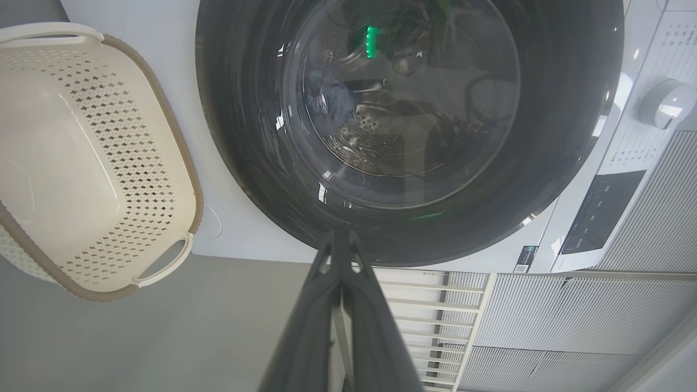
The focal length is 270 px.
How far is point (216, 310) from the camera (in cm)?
64.5
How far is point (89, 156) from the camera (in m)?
0.40
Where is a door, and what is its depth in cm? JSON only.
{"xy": [550, 164], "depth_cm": 30.7}
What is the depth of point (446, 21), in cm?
29.6
